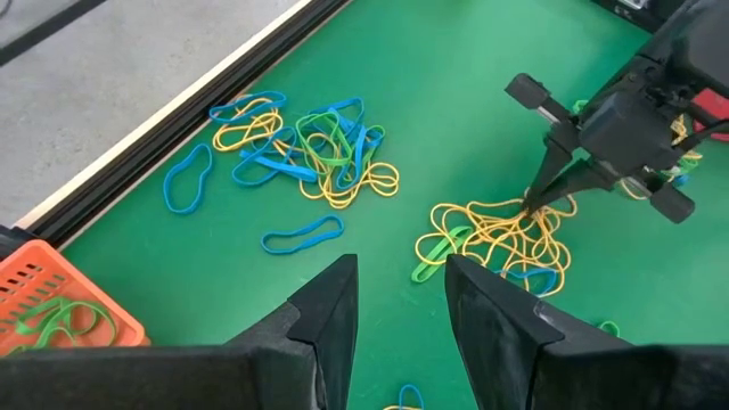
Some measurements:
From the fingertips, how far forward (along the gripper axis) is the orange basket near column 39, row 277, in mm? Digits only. 145
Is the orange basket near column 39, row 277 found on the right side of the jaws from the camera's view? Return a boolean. False
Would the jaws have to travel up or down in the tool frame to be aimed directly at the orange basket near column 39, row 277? down
